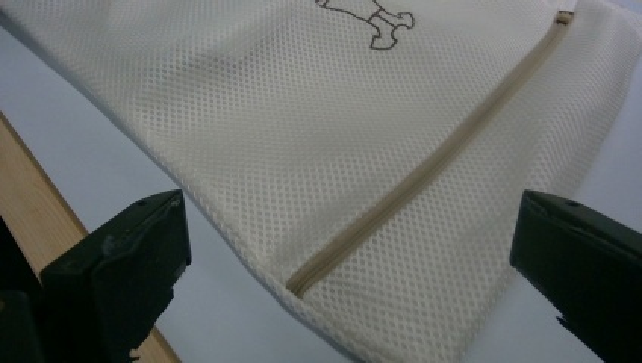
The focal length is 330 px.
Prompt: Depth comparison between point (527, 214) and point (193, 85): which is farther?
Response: Point (193, 85).

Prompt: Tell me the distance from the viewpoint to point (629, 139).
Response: Approximately 22.6cm.

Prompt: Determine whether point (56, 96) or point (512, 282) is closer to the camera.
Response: Point (512, 282).

